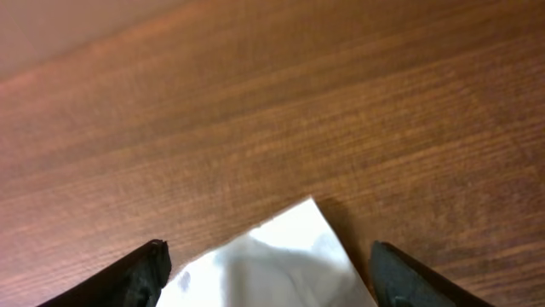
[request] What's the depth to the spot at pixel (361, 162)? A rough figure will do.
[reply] 13 centimeters
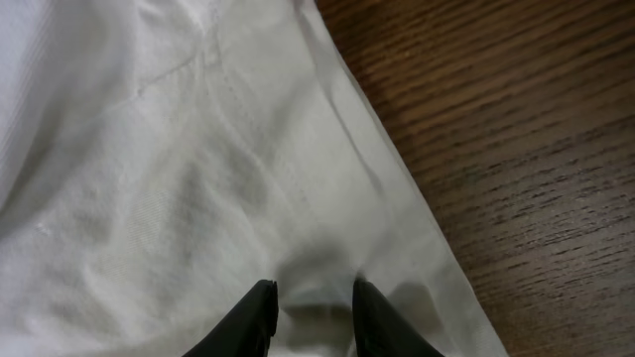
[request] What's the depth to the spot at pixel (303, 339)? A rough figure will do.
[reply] 11 centimeters
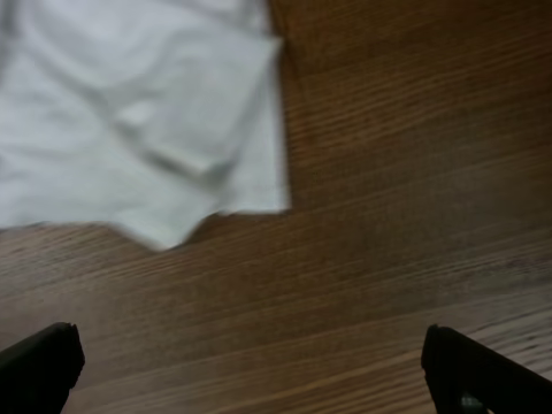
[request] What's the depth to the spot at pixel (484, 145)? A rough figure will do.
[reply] 21 centimeters
